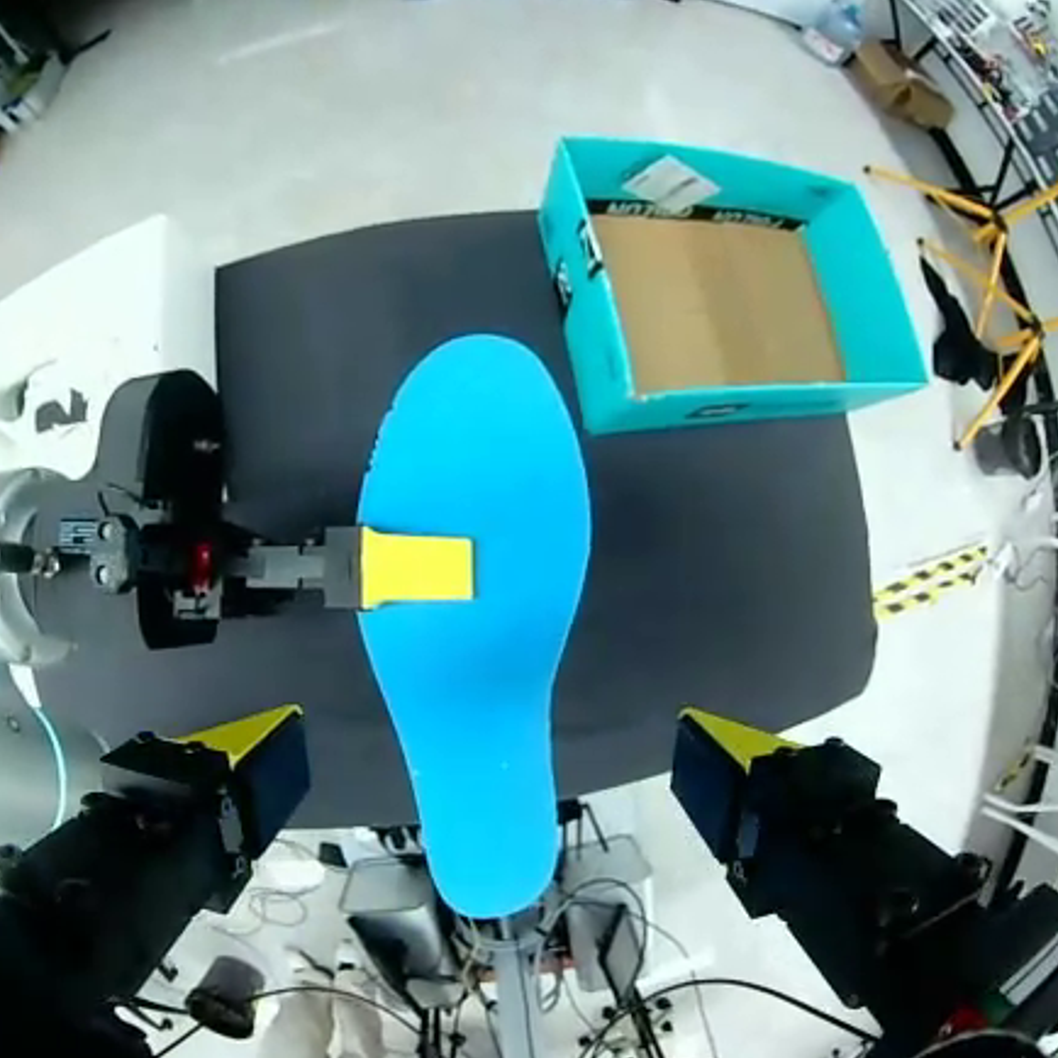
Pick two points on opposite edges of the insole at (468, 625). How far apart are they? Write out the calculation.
True size ≈ 7.7 cm
Edge pixels: (362, 625), (569, 625)
Size in the image = 569 − 362 = 207 px
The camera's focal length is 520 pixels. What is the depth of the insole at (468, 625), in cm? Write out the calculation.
Depth = focal length × true size ÷ size in the image = 520 × 7.7 ÷ 207 = 19.3 cm
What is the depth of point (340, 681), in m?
0.534
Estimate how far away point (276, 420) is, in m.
0.530
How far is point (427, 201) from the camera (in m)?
1.293
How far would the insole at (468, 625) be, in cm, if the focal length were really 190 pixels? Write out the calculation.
Depth = focal length × true size ÷ size in the image = 190 × 7.7 ÷ 207 = 7.1 cm
